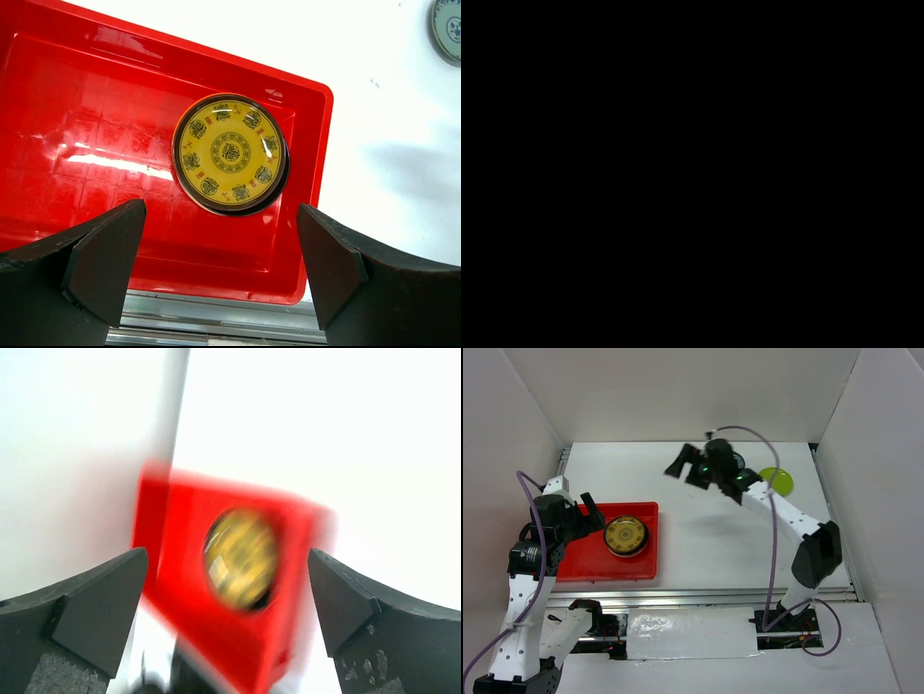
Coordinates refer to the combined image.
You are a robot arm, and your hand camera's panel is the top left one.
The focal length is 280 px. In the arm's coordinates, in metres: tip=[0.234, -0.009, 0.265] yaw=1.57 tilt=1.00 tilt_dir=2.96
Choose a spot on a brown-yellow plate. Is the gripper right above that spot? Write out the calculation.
Brown-yellow plate: at (230, 153)
Spot straight below the gripper: (178, 204)
Error right in the picture ≈ 0.063 m
Error up in the picture ≈ 0.068 m
Picture right, in the arm's axes = (cos(yaw), sin(yaw)) = (cos(1.57), sin(1.57)) = (0.001, 1.000)
Picture up, in the arm's axes = (-sin(yaw), cos(yaw)) = (-1.000, 0.001)
Move = error right * picture right + error up * picture up = 0.063 * (0.001, 1.000) + 0.068 * (-1.000, 0.001) = (-0.068, 0.063) m
New position = tip + move = (0.234, -0.009) + (-0.068, 0.063) = (0.166, 0.054) m
Length of the move = sqrt((-0.068)^2 + 0.063^2) = 0.093 m
Lined up (within 0.02 m)? 0.093 >= 0.02, so no
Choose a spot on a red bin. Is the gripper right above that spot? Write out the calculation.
Red bin: at (94, 144)
Spot straight below the gripper: (178, 204)
Error right in the picture ≈ -0.111 m
Error up in the picture ≈ 0.077 m
Picture right, in the arm's axes = (cos(yaw), sin(yaw)) = (cos(1.57), sin(1.57)) = (0.001, 1.000)
Picture up, in the arm's axes = (-sin(yaw), cos(yaw)) = (-1.000, 0.001)
Move = error right * picture right + error up * picture up = -0.111 * (0.001, 1.000) + 0.077 * (-1.000, 0.001) = (-0.077, -0.111) m
New position = tip + move = (0.234, -0.009) + (-0.077, -0.111) = (0.157, -0.120) m
Length of the move = sqrt((-0.077)^2 + (-0.111)^2) = 0.135 m
Lined up (within 0.02 m)? 0.135 >= 0.02, so no
